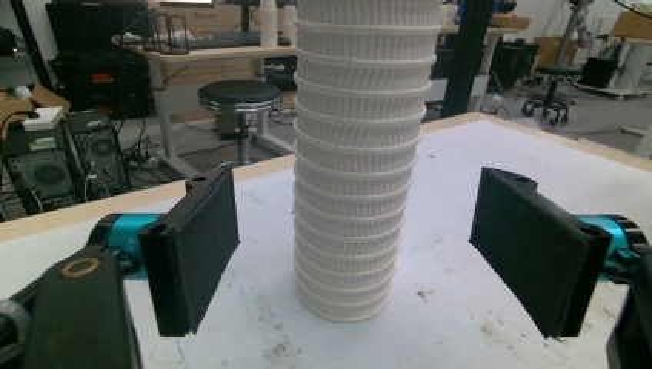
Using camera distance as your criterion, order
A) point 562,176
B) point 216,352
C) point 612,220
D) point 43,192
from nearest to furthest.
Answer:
1. point 612,220
2. point 216,352
3. point 562,176
4. point 43,192

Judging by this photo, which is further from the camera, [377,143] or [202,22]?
[202,22]

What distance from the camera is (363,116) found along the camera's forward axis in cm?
17.1

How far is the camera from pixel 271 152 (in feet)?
6.559

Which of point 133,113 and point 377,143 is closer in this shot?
point 377,143

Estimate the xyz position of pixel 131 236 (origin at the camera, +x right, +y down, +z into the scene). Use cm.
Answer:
(-4.6, 1.2, 7.8)

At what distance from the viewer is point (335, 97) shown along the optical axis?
0.170 m

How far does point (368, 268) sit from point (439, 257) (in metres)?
0.117

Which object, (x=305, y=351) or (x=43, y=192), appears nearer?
(x=305, y=351)

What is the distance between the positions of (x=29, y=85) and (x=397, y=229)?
8.813 ft

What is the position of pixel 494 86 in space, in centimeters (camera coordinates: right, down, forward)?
(197.5, -114.8, 390.3)

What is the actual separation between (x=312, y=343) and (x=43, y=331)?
199 millimetres

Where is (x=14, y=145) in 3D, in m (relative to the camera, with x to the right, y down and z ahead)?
(-1.061, -0.133, 1.128)

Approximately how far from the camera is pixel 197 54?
4.058 ft

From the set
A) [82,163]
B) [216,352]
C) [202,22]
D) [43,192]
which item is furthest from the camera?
[202,22]

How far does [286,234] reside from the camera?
327 millimetres

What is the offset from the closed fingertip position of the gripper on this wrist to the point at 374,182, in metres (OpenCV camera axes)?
(0.018, -0.009, 0.075)

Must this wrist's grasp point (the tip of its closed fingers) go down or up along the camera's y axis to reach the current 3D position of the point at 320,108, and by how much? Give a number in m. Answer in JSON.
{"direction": "up", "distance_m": 0.048}

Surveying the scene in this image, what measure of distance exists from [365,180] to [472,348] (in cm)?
14.4

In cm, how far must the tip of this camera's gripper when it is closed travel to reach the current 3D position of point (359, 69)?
7.9

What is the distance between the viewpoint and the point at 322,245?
21.3cm

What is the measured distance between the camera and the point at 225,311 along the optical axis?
24.4 centimetres

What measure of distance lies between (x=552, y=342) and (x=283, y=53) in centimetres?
149.1

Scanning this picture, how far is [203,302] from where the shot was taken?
0.080 meters

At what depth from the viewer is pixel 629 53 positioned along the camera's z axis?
4129 mm

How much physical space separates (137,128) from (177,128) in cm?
26.9

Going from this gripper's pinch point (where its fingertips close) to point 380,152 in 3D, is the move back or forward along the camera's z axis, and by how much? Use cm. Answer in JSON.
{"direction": "forward", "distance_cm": 6.5}
